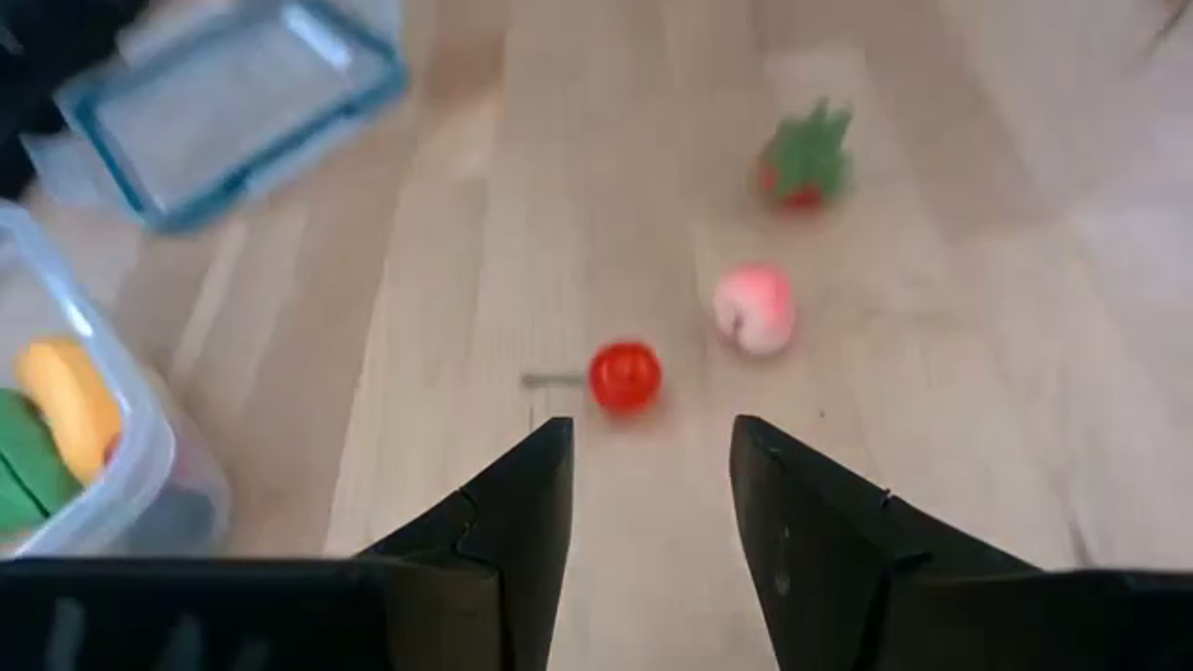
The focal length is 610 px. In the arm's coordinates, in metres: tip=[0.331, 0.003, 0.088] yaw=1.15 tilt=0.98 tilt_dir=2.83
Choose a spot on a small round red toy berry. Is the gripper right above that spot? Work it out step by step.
Small round red toy berry: pixel (623, 369)
Going straight down, the gripper lands at: (686, 581)
Offset right in the image ~ -0.015 m
Offset up in the image ~ 0.063 m
Image right, in the arm's axes = (cos(yaw), sin(yaw)) = (cos(1.15), sin(1.15)) = (0.408, 0.913)
Image up, in the arm's axes = (-sin(yaw), cos(yaw)) = (-0.913, 0.408)
Move = offset right * image right + offset up * image up = -0.015 * (0.408, 0.913) + 0.063 * (-0.913, 0.408) = (-0.064, 0.012) m
Goal = tip + move = (0.331, 0.003) + (-0.064, 0.012) = (0.267, 0.015) m
Length of the move = sqrt((-0.064)**2 + 0.012**2) = 0.065 m
Lined up (within 0.02 m)? 0.065 >= 0.02, so no
